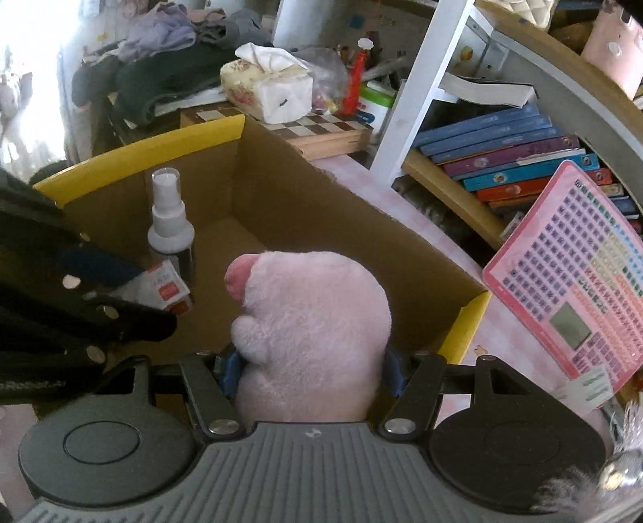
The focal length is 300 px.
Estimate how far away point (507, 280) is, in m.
0.340
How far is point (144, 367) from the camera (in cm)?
7.9
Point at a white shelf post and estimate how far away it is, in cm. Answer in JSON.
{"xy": [427, 55], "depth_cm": 30.5}
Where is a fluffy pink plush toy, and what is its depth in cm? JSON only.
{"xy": [313, 333], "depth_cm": 10.6}
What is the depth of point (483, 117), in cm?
36.7
